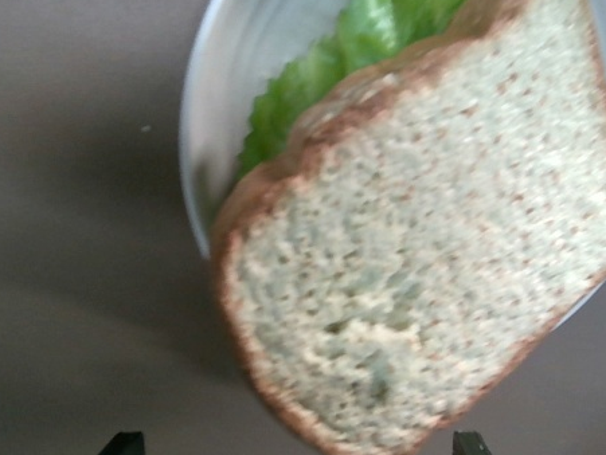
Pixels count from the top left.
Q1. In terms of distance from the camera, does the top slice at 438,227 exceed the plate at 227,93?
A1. no

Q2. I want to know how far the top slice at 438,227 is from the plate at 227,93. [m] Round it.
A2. ~0.08 m

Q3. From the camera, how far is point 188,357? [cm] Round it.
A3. ~21 cm

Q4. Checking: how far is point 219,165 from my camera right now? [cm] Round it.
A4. ~18 cm

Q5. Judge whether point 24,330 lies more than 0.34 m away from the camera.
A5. no

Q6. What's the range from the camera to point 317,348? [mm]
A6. ~140 mm

